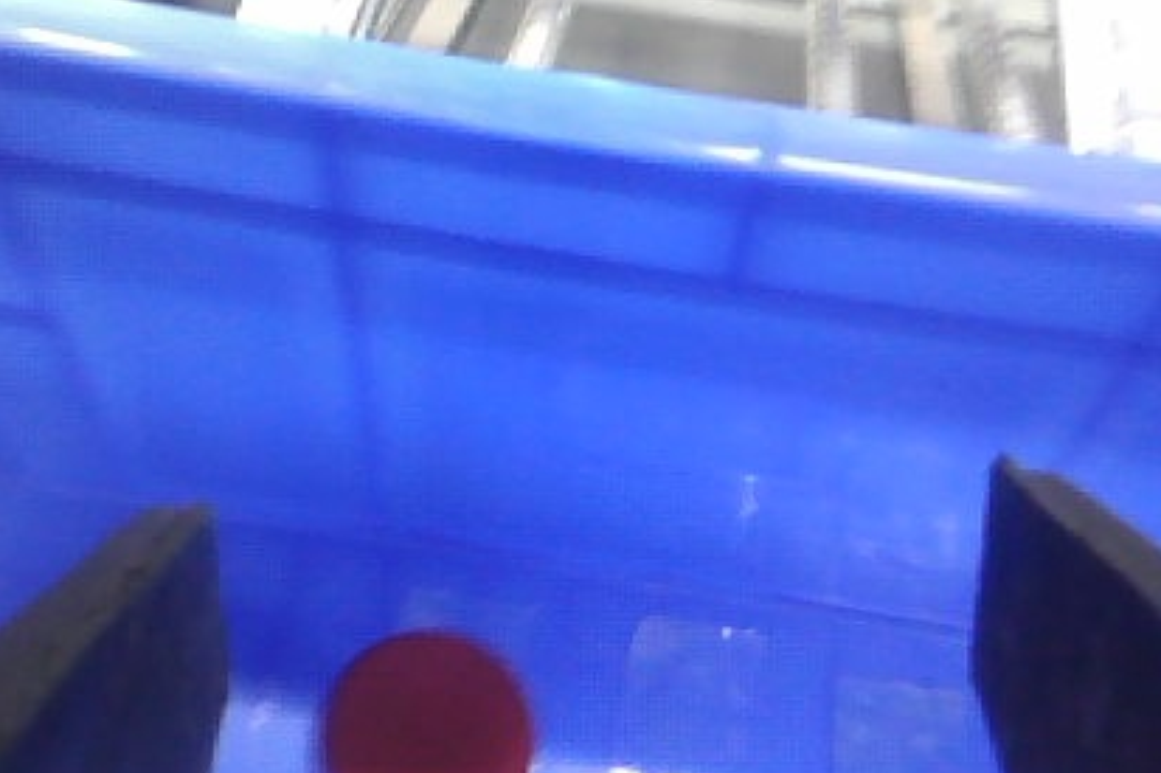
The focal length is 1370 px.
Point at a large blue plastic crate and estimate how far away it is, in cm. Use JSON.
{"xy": [608, 378], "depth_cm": 25.7}
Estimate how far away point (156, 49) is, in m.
0.222
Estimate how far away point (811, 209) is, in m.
0.215
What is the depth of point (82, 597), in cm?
9.6
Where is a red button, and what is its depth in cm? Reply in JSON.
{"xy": [425, 729], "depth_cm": 24.3}
